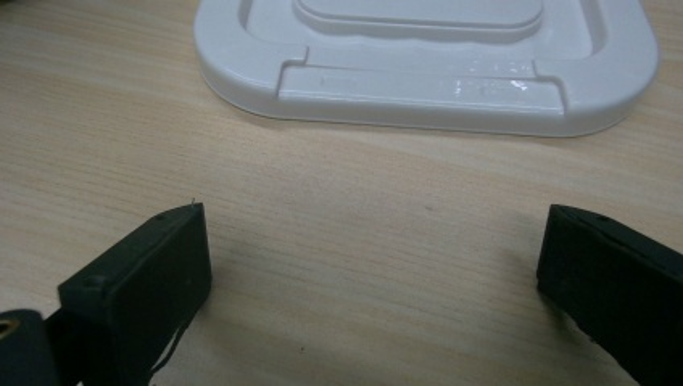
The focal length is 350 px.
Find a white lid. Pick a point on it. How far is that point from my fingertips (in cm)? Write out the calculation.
Where the fingertips would meet: at (368, 219), depth ≈ 11.2 cm
White lid: at (419, 79), depth ≈ 11.7 cm
Ahead = object depth - fingertip depth = 11.7 - 11.2 = 0.5 cm
Right of the fingertips ≈ 1.8 cm
Down from the fingertips ≈ -4.7 cm
Total distance = √(ahead² + right² + down²) = √(0.5² + 1.8² + (-4.7)²) = 5.1 cm
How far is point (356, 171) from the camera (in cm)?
11.4
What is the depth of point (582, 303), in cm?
7.5
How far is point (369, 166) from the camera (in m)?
0.12
